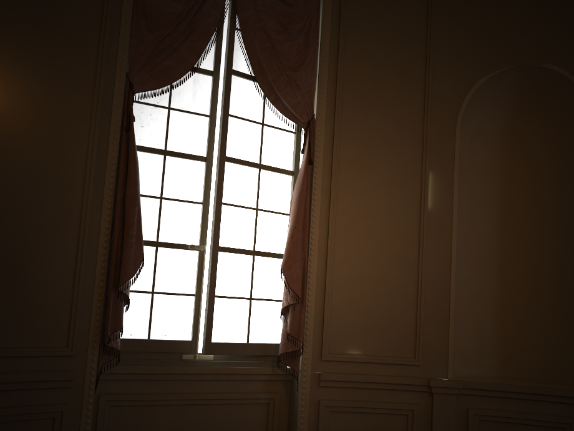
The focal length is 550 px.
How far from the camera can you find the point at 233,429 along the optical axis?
12.2ft

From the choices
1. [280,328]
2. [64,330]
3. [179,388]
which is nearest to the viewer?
[64,330]

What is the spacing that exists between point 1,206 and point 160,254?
1023 mm

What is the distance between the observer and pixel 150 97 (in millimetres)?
3573

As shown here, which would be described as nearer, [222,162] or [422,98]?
[222,162]

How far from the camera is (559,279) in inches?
157

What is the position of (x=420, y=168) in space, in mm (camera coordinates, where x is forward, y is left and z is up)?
(3977, -959, 338)

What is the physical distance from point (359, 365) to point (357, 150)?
151cm

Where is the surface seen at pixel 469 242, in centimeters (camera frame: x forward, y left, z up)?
(416, -139, -21)

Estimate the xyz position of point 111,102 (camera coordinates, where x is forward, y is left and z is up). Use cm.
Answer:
(343, 106, 68)

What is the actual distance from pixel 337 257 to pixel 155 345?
1349mm

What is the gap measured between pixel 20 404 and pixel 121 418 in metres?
0.70

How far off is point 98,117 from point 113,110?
0.39 ft

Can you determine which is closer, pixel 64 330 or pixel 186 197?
pixel 64 330

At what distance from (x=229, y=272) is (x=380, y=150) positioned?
4.55 feet

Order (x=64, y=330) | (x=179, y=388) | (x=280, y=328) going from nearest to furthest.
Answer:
1. (x=64, y=330)
2. (x=179, y=388)
3. (x=280, y=328)

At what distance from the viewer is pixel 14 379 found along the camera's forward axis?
289 centimetres

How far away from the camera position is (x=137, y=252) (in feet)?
10.7

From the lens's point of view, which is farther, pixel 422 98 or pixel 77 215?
pixel 422 98

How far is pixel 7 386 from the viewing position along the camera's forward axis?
2.89 metres

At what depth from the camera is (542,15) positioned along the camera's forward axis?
4029 mm

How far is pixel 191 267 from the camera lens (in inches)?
148

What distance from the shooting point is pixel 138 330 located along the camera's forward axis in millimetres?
3573
